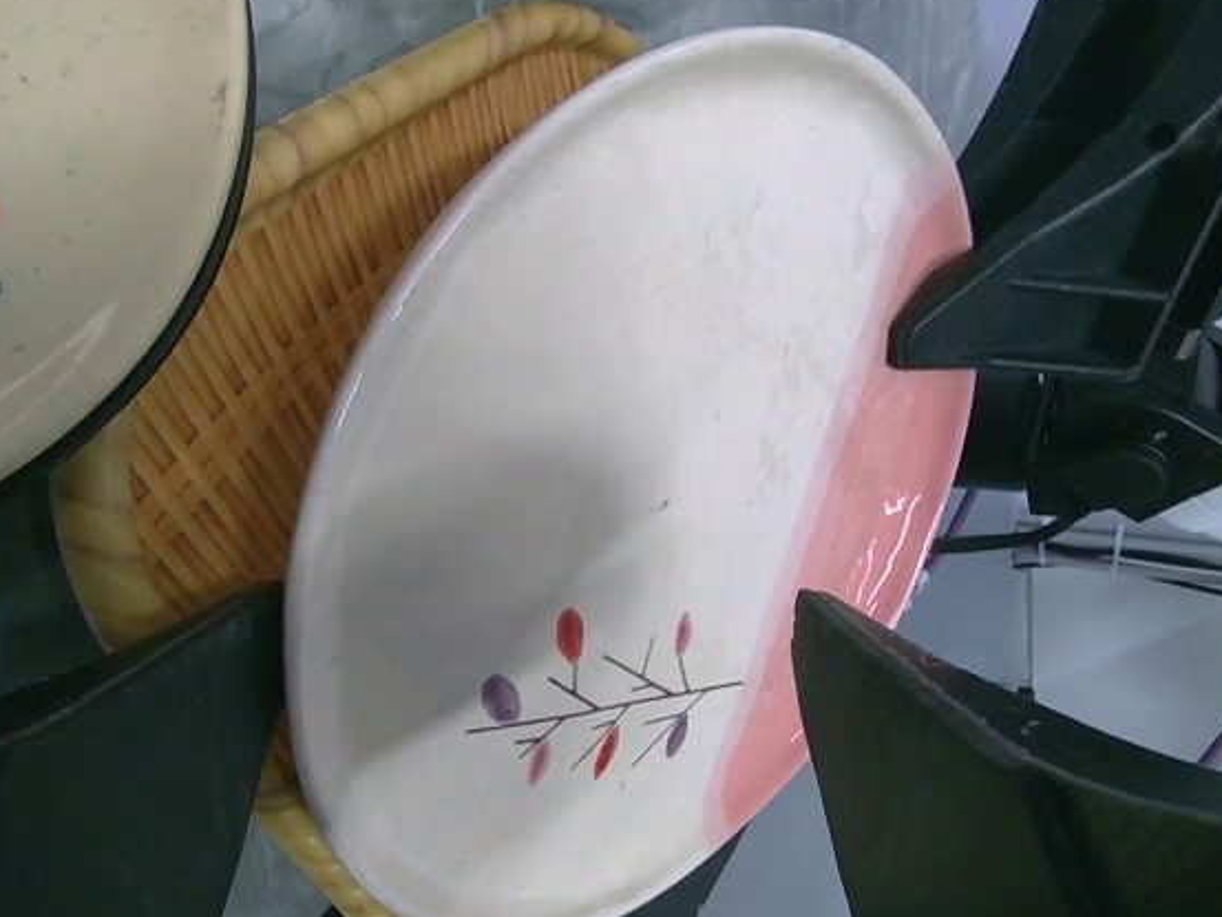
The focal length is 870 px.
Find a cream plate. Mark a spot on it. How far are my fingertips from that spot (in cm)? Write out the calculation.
Where the fingertips would meet: pixel (541, 605), depth ≈ 14.9 cm
Cream plate: pixel (626, 420), depth ≈ 17.2 cm
Ahead = object depth − fingertip depth = 17.2 − 14.9 = 2.3 cm
Right of the fingertips ≈ 1.6 cm
Down from the fingertips ≈ -3.4 cm
Total distance = √(ahead² + right² + down²) = √(2.3² + 1.6² + (-3.4)²) = 4.4 cm
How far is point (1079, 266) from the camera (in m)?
0.23
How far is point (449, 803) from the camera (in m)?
0.17
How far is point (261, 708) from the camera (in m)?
0.13
